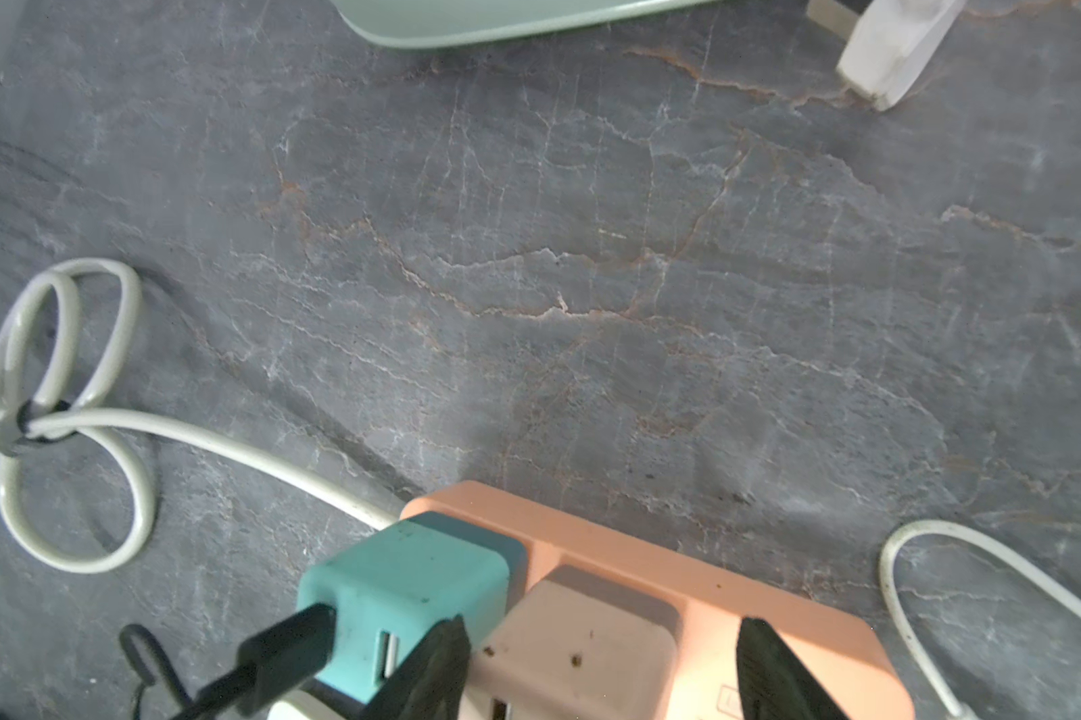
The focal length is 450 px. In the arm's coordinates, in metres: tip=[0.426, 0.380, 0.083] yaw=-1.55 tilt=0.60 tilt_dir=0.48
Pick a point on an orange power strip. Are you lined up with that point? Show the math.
Orange power strip: pixel (713, 596)
Spot straight below the gripper: (632, 600)
Error right in the picture ≈ 0.019 m
Error up in the picture ≈ -0.002 m
Picture right, in the arm's axes = (cos(yaw), sin(yaw)) = (cos(-1.55), sin(-1.55)) = (0.021, -1.000)
Picture up, in the arm's axes = (-sin(yaw), cos(yaw)) = (1.000, 0.021)
Move = error right × picture right + error up × picture up = 0.019 × (0.021, -1.000) + (-0.002) × (1.000, 0.021) = (-0.002, -0.019) m
Target = tip + move = (0.426, 0.380) + (-0.002, -0.019) = (0.424, 0.361) m
Length of the move = √((-0.002)² + (-0.019)²) = 0.019 m
Lined up (within 0.02 m)? 0.019 < 0.02, so yes
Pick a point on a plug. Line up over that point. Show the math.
Plug: pixel (569, 675)
Spot straight below the gripper: (632, 600)
Error right in the picture ≈ -0.007 m
Error up in the picture ≈ -0.005 m
Picture right, in the arm's axes = (cos(yaw), sin(yaw)) = (cos(-1.55), sin(-1.55)) = (0.021, -1.000)
Picture up, in the arm's axes = (-sin(yaw), cos(yaw)) = (1.000, 0.021)
Move = error right × picture right + error up × picture up = -0.007 × (0.021, -1.000) + (-0.005) × (1.000, 0.021) = (-0.005, 0.007) m
Target = tip + move = (0.426, 0.380) + (-0.005, 0.007) = (0.421, 0.387) m
Length of the move = √((-0.005)² + 0.007²) = 0.009 m
Lined up before moving (within 0.02 m)? 0.009 < 0.02, so yes
